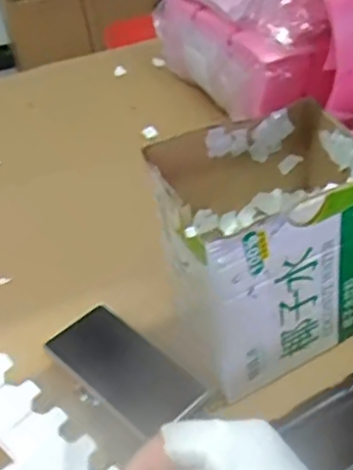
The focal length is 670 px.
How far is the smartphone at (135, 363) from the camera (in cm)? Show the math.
Edges: (73, 322), (179, 418)
Real size parallel to the image plane ≈ 14.1 cm
Size in the image = sqrt((179 - 73)^2 + (418 - 322)^2) = 143 px
Distance from the camera = focal length * real size / size in the image = 670 * 14.1 / 143 = 66.1 cm
